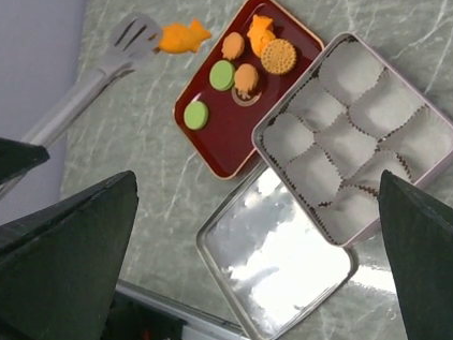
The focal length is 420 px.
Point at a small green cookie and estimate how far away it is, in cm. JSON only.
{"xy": [222, 73], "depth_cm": 62.9}
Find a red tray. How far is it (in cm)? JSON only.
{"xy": [222, 143], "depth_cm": 62.4}
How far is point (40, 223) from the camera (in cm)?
9.5
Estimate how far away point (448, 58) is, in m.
0.468
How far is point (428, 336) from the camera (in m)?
0.100
